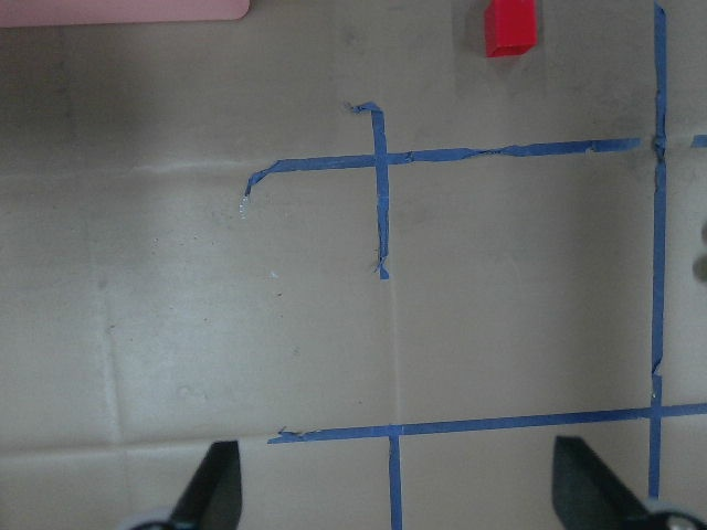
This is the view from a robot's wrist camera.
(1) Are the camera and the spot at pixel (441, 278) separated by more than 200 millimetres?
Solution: yes
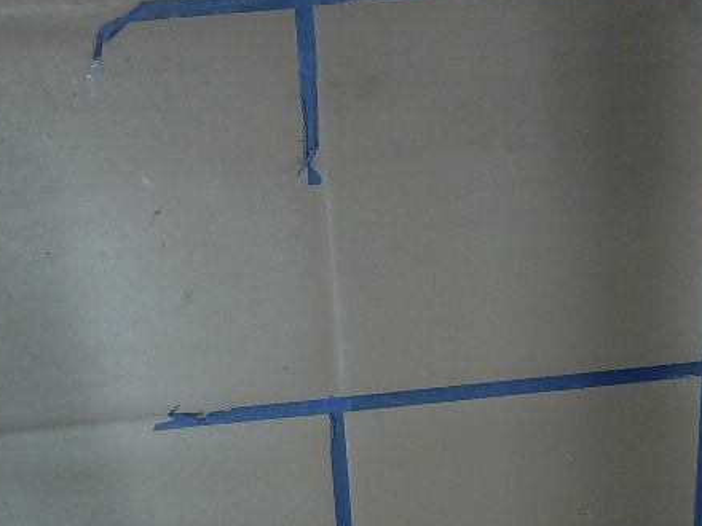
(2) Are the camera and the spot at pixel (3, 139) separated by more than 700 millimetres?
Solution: no
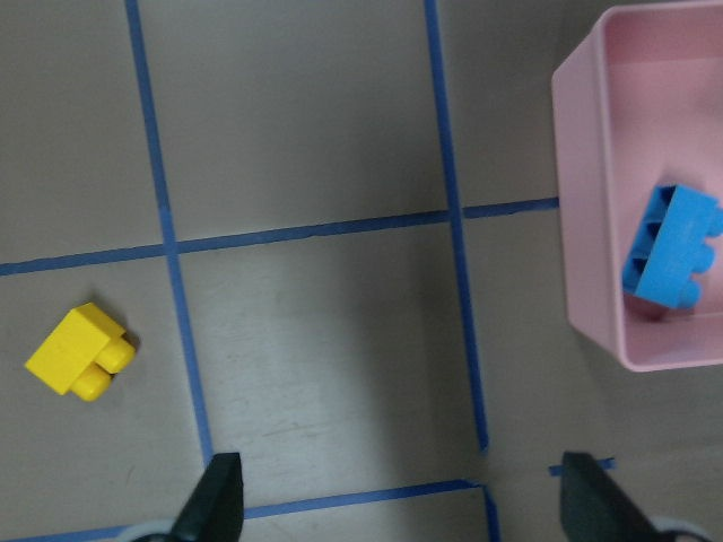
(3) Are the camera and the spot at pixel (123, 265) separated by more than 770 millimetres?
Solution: no
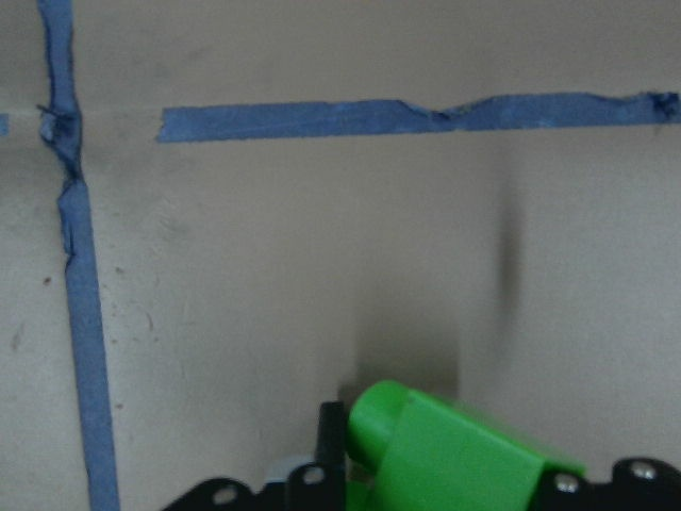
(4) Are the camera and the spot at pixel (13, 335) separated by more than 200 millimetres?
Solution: no
